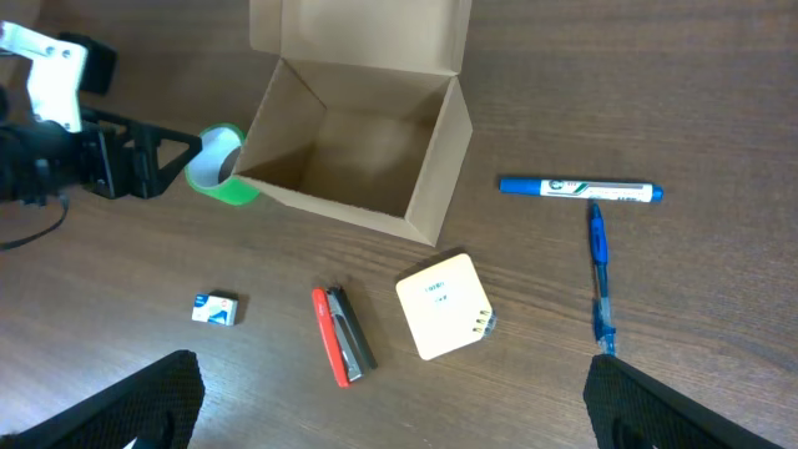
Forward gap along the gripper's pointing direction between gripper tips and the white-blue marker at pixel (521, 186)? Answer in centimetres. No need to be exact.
~30cm.
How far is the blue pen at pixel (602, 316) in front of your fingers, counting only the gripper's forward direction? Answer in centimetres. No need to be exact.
~21cm.
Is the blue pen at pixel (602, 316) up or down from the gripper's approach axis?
Down.
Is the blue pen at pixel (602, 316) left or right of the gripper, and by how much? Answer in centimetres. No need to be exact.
Right by 18cm.
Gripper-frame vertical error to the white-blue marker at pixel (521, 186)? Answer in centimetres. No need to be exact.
Down by 6cm.
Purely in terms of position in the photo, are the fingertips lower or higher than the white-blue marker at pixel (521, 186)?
Lower.
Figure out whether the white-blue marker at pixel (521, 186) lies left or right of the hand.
Right.
